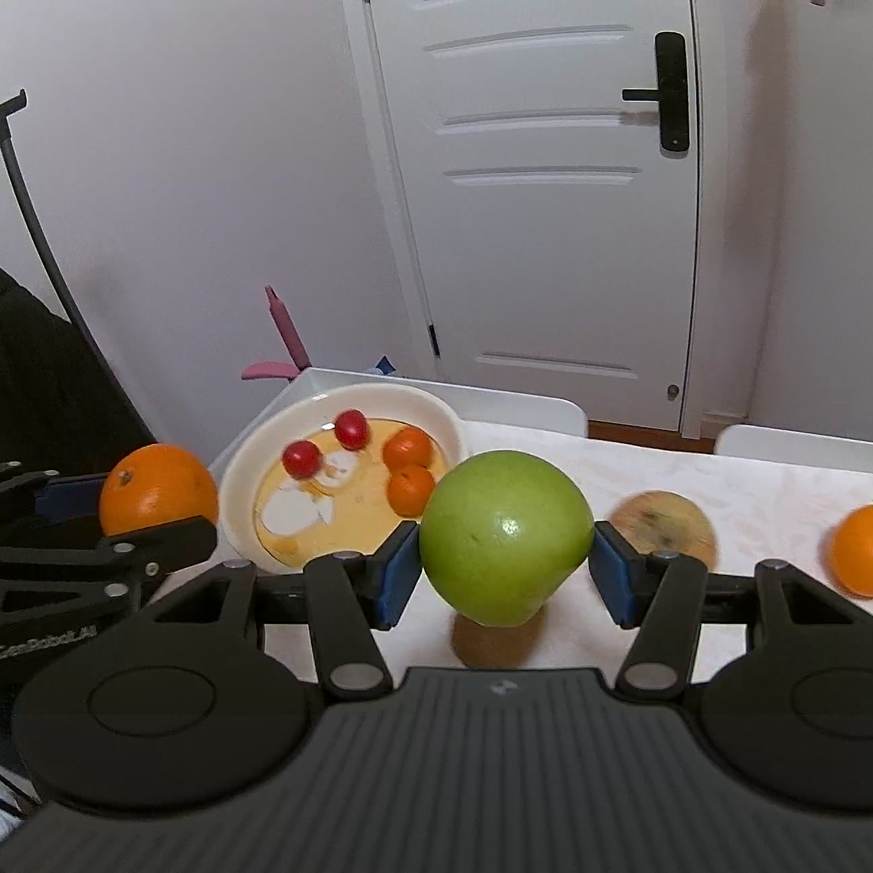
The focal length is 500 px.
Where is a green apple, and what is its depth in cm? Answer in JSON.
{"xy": [508, 526], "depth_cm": 11.6}
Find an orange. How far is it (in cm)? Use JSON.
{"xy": [160, 483], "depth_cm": 15.5}
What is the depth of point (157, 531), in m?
0.139
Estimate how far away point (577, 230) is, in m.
1.153
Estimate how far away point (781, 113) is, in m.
0.791
